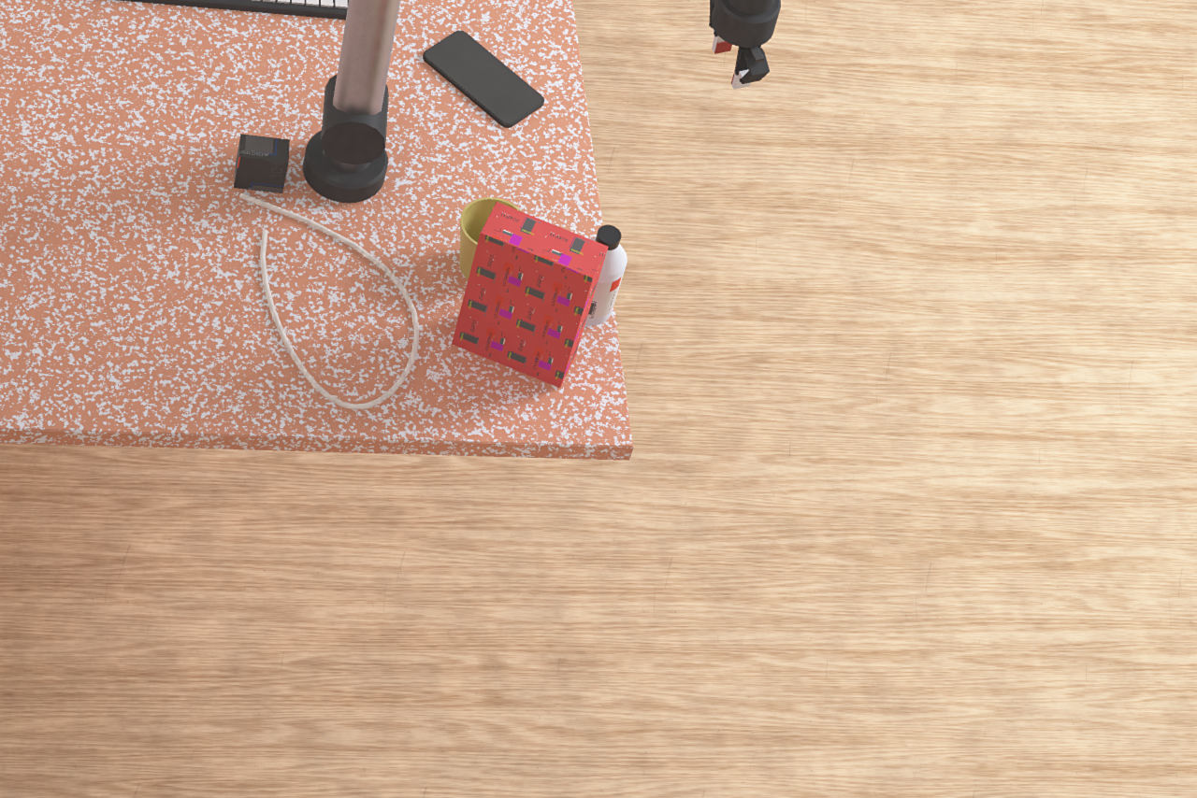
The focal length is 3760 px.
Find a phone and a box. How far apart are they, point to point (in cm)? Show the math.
Phone: pixel (483, 78), depth ≈ 489.6 cm
Box: pixel (261, 163), depth ≈ 467.8 cm
Offset across the image ≈ 29.8 cm
Depth offset = 489.6 − 467.8 = 21.8 cm
Total distance = √(offset across the image² + depth offset²) = √(29.8² + 21.8²) = 36.9 cm
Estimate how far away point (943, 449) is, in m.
5.461
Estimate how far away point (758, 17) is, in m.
4.487
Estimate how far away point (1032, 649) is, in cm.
527.2
